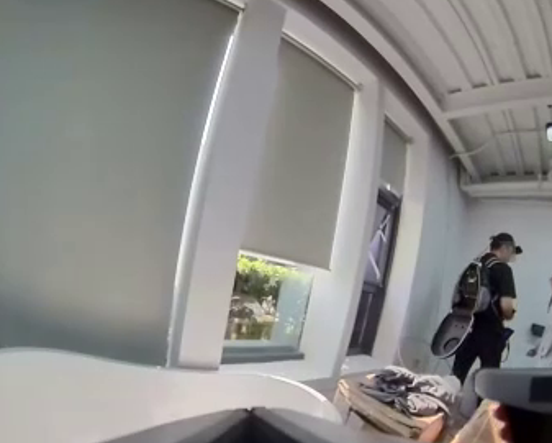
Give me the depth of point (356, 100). Approx. 1.850 m
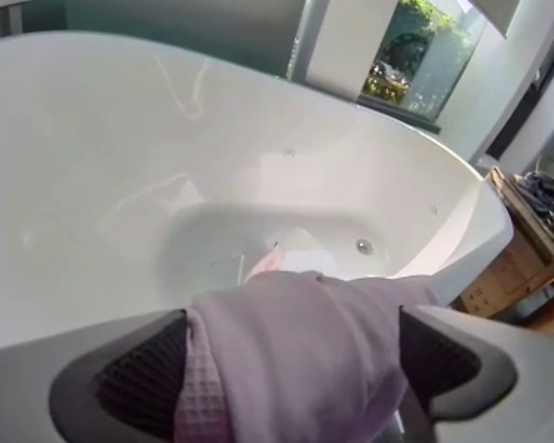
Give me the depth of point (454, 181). Approx. 0.613 m
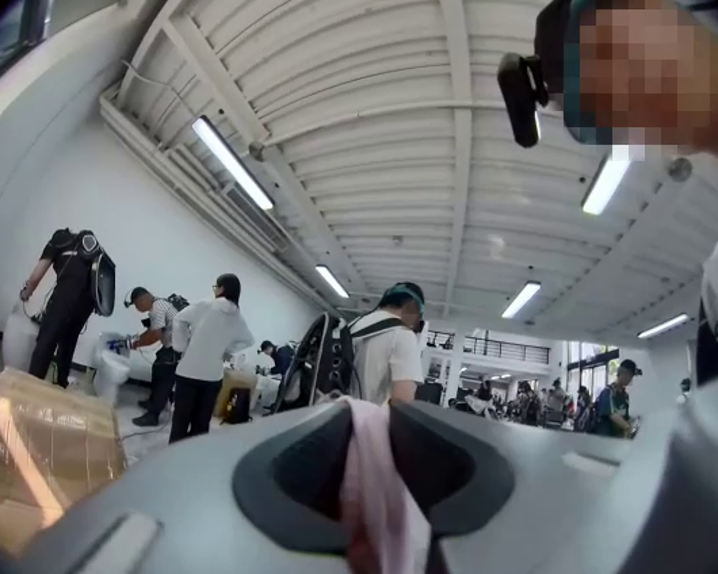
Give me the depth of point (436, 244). Approx. 2.429 m
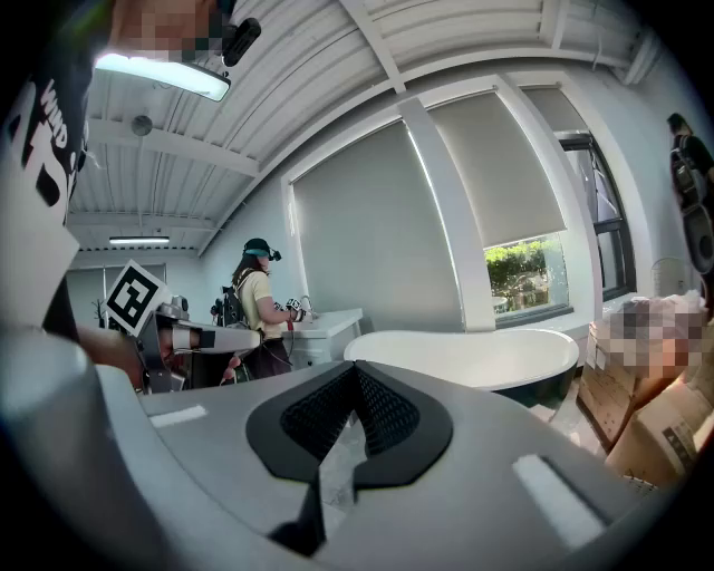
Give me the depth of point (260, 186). Approx. 2.061 m
